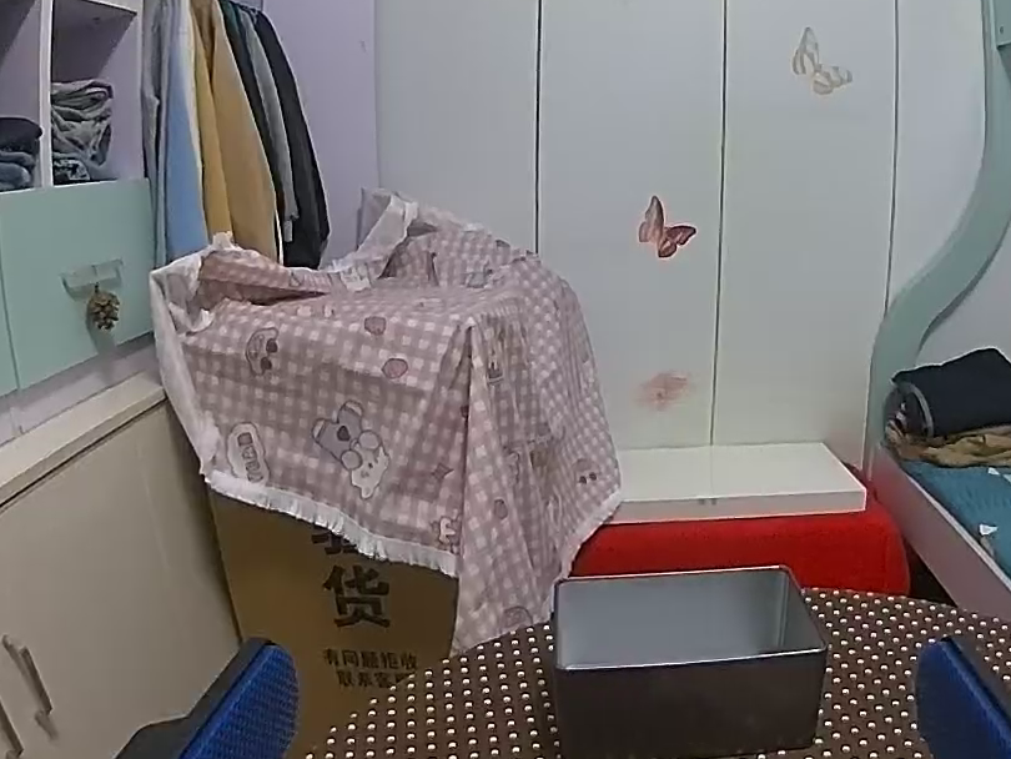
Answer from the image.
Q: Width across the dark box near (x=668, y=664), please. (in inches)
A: around 5.6in
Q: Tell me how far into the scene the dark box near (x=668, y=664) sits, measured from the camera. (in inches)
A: around 14.7in
